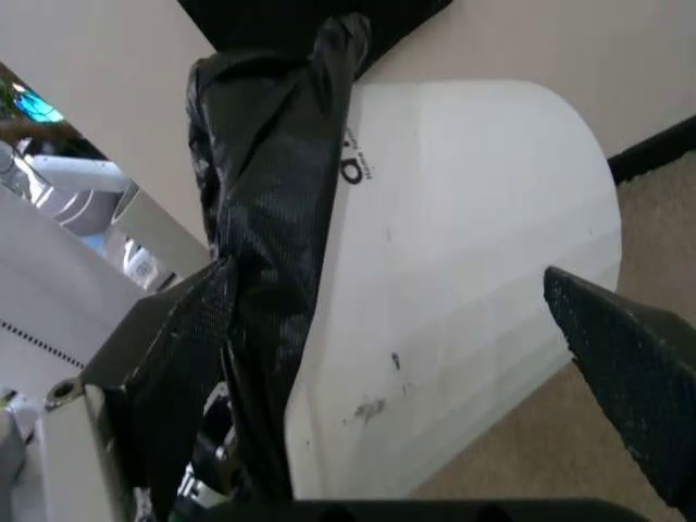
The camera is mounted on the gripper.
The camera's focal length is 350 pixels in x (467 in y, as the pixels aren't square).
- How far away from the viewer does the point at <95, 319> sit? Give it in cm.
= 122.4
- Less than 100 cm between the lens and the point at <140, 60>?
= yes
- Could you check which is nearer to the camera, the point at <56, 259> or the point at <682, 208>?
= point at <682, 208>
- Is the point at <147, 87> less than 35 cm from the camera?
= no
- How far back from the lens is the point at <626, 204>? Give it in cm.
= 62.0
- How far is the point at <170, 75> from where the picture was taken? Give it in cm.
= 63.1
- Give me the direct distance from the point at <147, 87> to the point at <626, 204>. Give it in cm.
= 88.8
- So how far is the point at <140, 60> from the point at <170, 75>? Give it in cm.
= 5.0
